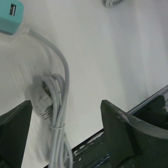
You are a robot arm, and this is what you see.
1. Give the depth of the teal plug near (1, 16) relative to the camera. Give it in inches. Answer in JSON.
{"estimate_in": 6}
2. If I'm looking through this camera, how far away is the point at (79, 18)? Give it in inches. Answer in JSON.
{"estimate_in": 12}
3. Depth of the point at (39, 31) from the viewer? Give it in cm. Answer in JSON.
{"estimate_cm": 25}
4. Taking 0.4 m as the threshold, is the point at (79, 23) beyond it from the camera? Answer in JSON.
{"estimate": false}
